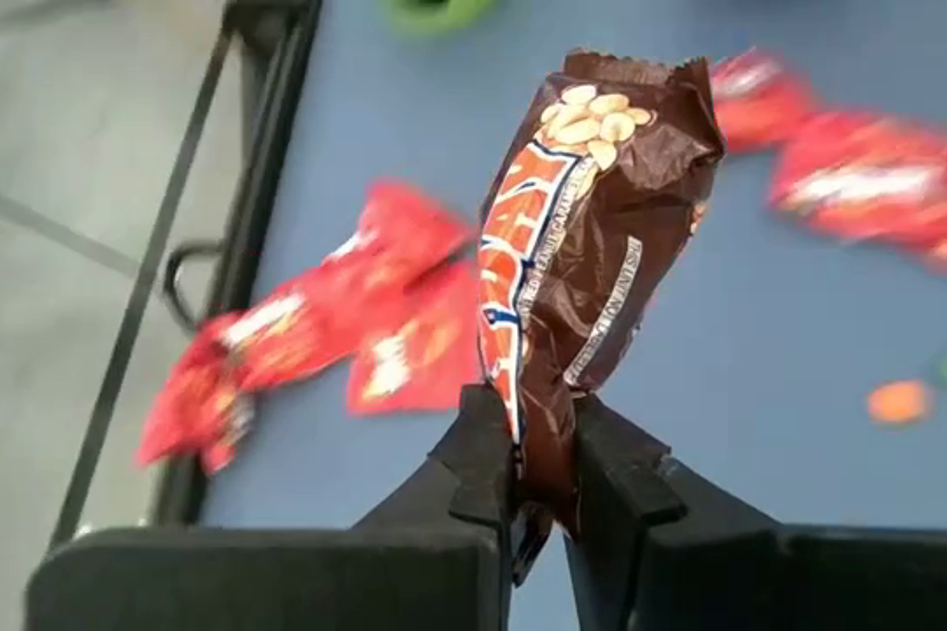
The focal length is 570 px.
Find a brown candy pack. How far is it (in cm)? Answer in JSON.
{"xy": [593, 207], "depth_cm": 8.6}
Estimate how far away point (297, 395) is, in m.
0.333
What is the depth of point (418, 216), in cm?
33.8
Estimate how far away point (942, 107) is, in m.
0.291
